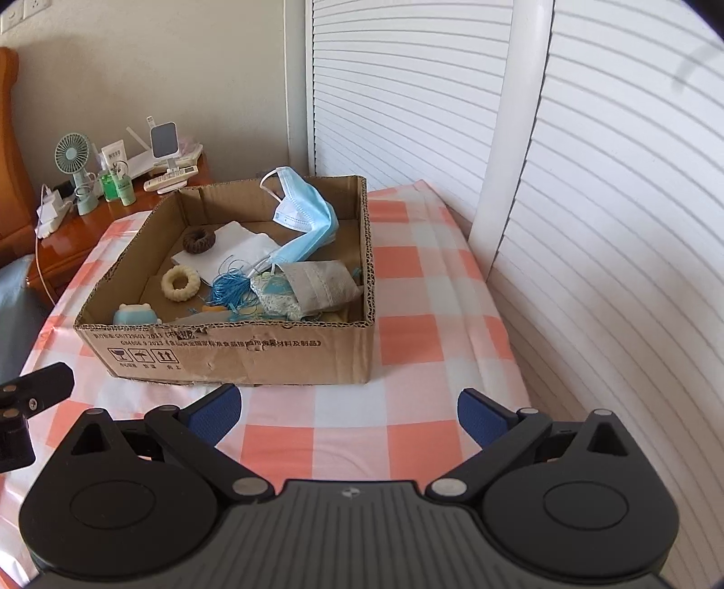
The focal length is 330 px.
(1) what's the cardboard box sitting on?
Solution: a checkered tablecloth
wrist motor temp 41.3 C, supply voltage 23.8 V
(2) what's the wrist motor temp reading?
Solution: 41.3 C
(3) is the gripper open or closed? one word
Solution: Open
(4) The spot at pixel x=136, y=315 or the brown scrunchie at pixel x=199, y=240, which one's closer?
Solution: Comparing the brown scrunchie at pixel x=199, y=240 and the spot at pixel x=136, y=315, the smaller distance from the camera belongs to the spot at pixel x=136, y=315.
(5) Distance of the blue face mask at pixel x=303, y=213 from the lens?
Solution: As far as I can tell, the blue face mask at pixel x=303, y=213 is 35.7 centimetres from the camera.
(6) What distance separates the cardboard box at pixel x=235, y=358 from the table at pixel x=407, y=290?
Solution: The distance from the cardboard box at pixel x=235, y=358 to the table at pixel x=407, y=290 is 19.2 centimetres.
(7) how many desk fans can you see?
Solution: There is one desk fan.
